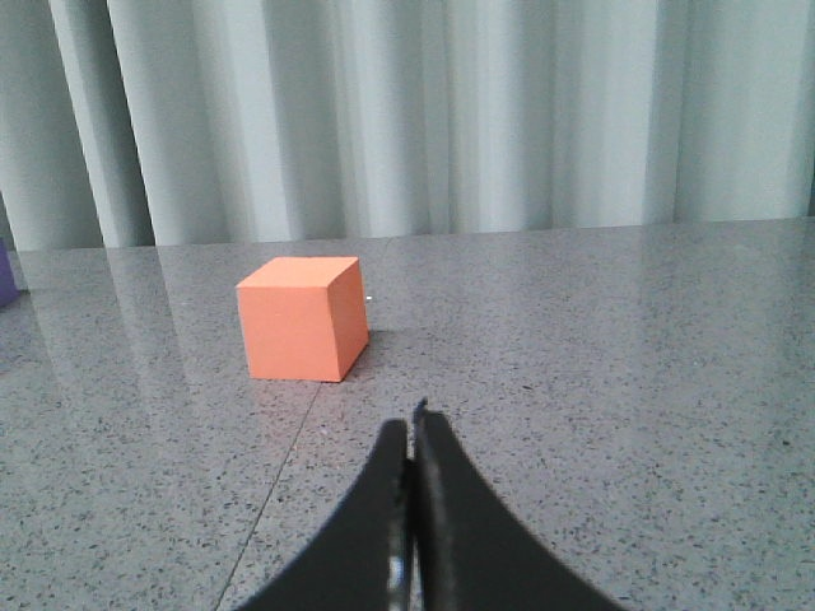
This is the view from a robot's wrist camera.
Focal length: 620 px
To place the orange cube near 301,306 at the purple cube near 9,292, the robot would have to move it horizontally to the left in the image.
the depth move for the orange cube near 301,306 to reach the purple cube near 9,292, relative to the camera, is farther
